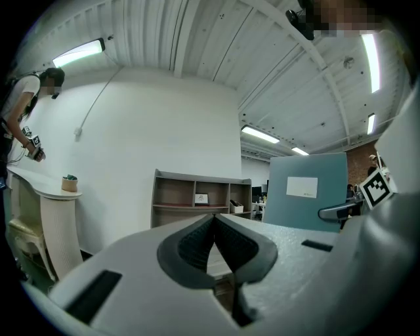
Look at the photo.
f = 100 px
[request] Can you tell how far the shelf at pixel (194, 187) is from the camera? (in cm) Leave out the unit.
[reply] 73.3
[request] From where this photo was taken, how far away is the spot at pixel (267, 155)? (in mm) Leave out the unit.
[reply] 4040
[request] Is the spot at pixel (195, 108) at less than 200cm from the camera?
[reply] yes
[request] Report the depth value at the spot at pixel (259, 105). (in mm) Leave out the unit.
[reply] 1691
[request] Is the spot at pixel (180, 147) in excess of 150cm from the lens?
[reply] no
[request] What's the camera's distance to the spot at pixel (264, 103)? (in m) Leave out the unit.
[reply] 1.627
